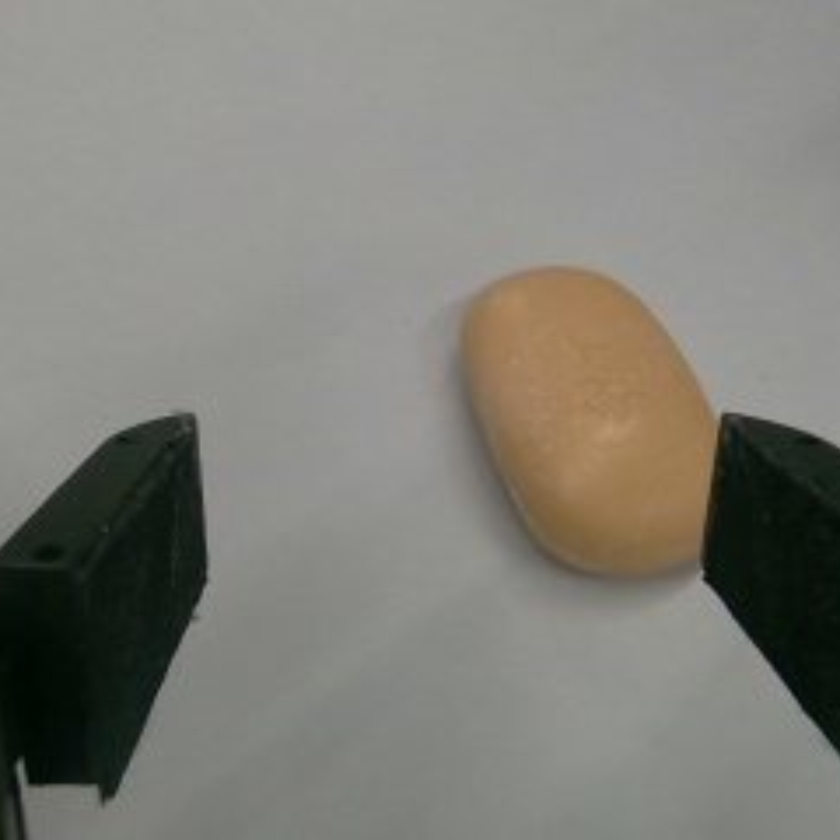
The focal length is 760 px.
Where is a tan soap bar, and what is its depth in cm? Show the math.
Location: (582, 386)
Edges: (527, 271), (664, 567)
Apparent size = sqrt((664 - 527)^2 + (567 - 271)^2) = 326 px
Actual size ≈ 8.6 cm
Depth = focal length * actual size / apparent size = 760 * 8.6 / 326 = 20.0 cm
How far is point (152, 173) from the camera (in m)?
0.264
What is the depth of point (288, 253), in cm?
24.4
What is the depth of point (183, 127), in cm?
27.9
